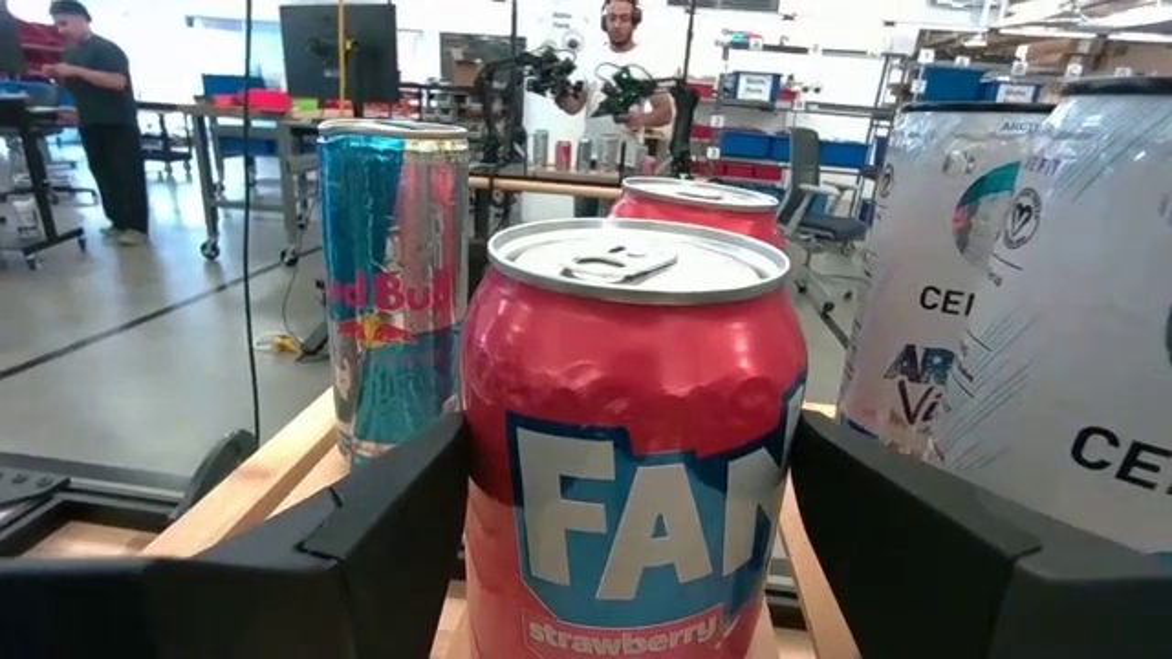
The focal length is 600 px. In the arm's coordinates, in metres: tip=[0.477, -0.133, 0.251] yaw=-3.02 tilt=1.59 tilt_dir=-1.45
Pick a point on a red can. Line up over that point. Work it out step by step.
Red can: pixel (630, 440)
Spot straight below the gripper: (638, 434)
Gap right in the picture ~ -0.003 m
Gap up in the picture ~ -0.019 m
Picture right, in the arm's axes = (cos(yaw), sin(yaw)) = (cos(-3.02), sin(-3.02)) = (-0.993, -0.121)
Picture up, in the arm's axes = (-sin(yaw), cos(yaw)) = (0.121, -0.993)
Move = gap right * picture right + gap up * picture up = -0.003 * (-0.993, -0.121) + (-0.019) * (0.121, -0.993) = (0.001, 0.019) m
New position = tip + move = (0.477, -0.133) + (0.001, 0.019) = (0.478, -0.114) m
Distance to move = sqrt(0.001**2 + 0.019**2) = 0.019 m
Lined up to begin with (within 0.02 m)? 0.019 < 0.02, so yes
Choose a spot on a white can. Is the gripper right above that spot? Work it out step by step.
White can: pixel (1026, 291)
Spot straight below the gripper: (638, 434)
Gap right in the picture ~ 0.069 m
Gap up in the picture ~ 0.005 m
Picture right, in the arm's axes = (cos(yaw), sin(yaw)) = (cos(-3.02), sin(-3.02)) = (-0.993, -0.121)
Picture up, in the arm's axes = (-sin(yaw), cos(yaw)) = (0.121, -0.993)
Move = gap right * picture right + gap up * picture up = 0.069 * (-0.993, -0.121) + 0.005 * (0.121, -0.993) = (-0.068, -0.013) m
New position = tip + move = (0.477, -0.133) + (-0.068, -0.013) = (0.409, -0.146) m
Distance to move = sqrt((-0.068)**2 + (-0.013)**2) = 0.069 m
Lined up (within 0.02 m)? 0.069 >= 0.02, so no
